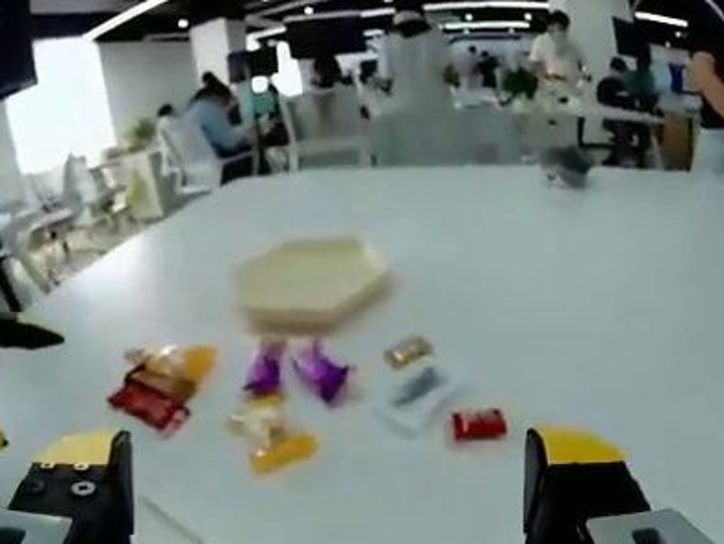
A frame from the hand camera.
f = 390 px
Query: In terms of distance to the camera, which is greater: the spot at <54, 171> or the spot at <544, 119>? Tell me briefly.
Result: The spot at <54, 171> is further.
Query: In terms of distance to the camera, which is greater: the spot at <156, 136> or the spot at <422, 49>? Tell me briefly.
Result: The spot at <156, 136> is further.
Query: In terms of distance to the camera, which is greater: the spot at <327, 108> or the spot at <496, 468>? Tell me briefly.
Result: The spot at <327, 108> is further.
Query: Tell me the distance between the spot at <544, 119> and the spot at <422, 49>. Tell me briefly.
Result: Somewhere around 1.13 metres.
